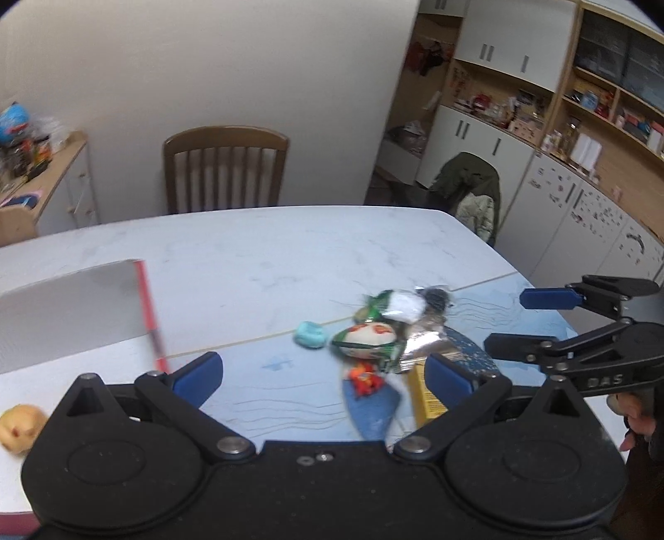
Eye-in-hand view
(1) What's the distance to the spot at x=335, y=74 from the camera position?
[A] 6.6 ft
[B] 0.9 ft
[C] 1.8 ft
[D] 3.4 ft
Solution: D
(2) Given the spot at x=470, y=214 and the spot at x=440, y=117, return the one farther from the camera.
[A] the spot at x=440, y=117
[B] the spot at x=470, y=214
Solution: A
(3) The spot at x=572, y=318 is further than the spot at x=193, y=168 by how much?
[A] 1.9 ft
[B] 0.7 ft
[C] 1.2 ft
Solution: A
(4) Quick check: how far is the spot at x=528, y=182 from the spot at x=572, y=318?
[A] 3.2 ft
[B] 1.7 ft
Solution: A
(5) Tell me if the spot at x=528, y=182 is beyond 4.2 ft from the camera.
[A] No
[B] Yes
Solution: B
